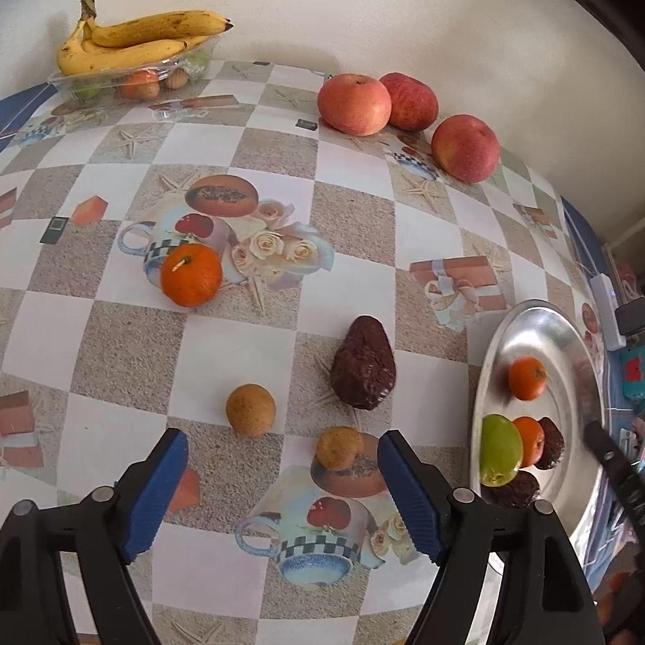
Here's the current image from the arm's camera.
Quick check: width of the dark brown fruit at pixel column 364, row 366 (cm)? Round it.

3cm

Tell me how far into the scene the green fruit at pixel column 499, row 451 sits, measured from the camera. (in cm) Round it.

15cm

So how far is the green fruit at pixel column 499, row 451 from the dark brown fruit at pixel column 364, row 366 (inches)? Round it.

4in

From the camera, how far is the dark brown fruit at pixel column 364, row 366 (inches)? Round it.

6in

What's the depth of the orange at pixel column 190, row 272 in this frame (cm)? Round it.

15cm

